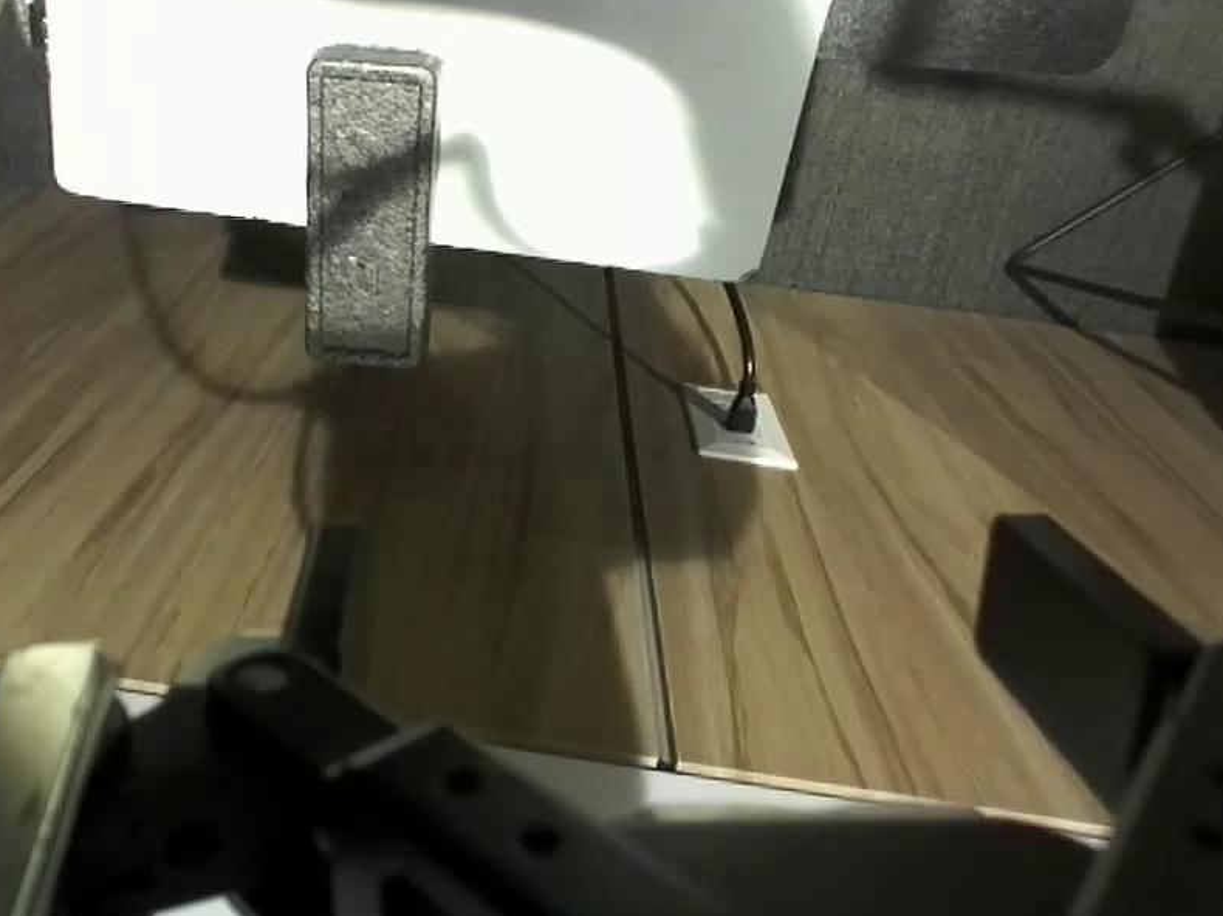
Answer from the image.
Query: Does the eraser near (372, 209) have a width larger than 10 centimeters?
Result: No.
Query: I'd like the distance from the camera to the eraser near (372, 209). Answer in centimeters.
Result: Somewhere near 43 centimeters.
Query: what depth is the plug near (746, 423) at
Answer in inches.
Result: It's 38 inches away.
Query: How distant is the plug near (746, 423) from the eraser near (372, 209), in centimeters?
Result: About 59 centimeters, straight-line.
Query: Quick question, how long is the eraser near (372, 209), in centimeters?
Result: I'd guess 12 centimeters.
